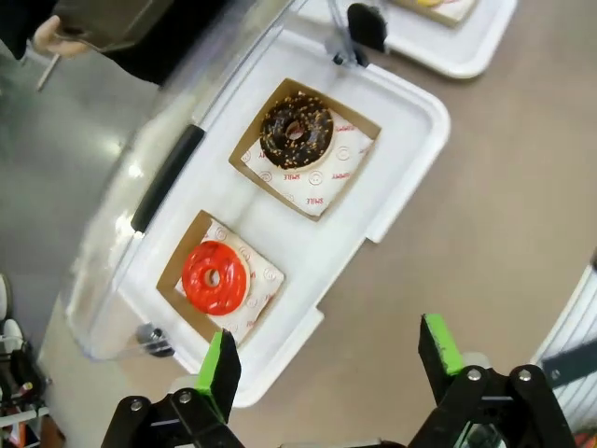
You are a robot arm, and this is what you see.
Work out which of the spot at (515, 214) and the spot at (76, 239) is closer to the camera. Use a full sentence. Of the two, the spot at (515, 214) and the spot at (76, 239), the one nearest the camera is the spot at (515, 214).
How big is the depth gap between the spot at (64, 272) and the spot at (380, 146)? No need to be exact. Use a full sentence. The additional distance from the camera to the spot at (64, 272), beyond the spot at (380, 146), is 136 centimetres.
Please tell me the depth of the spot at (375, 165) as seen from the camera. No need to be exact. Use a full sentence. In this image, the depth of the spot at (375, 165) is roughly 38 centimetres.
What's the depth of the spot at (59, 117) in this frame? No need to be exact. Use a full sentence. The distance between the lens and the spot at (59, 117) is 192 centimetres.
How far is the spot at (367, 189) from where the picture was taken? No need to be exact. Use a full sentence. Relative to the camera, the spot at (367, 189) sits at a depth of 38 centimetres.
